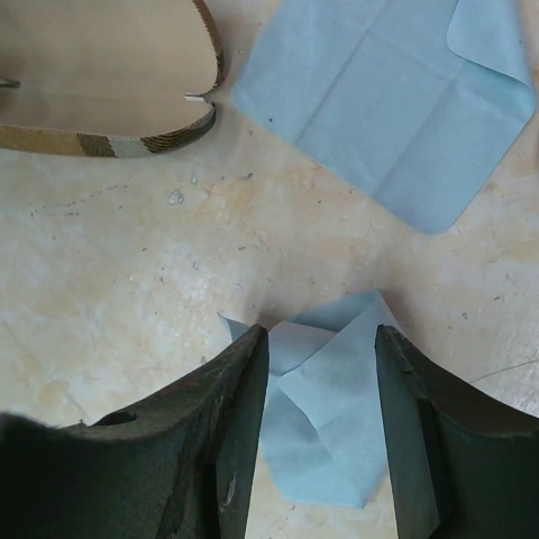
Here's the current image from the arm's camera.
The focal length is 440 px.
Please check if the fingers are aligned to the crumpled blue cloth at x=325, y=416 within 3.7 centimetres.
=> No.
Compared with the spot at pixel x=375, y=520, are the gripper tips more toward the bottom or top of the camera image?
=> Top.
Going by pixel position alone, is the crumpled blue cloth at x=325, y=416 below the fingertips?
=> Yes.
